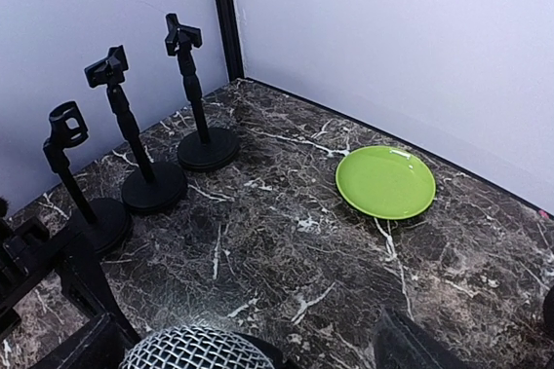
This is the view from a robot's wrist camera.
the green plate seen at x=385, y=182 along-axis offset from the jaw tips (mm) = 348
the green plate side relative to gripper (left/right) = right
the stand seen at x=155, y=187 lateral position vs fingertips (mm) = 145 left
the stand seen at x=155, y=187 depth value (mm) = 506
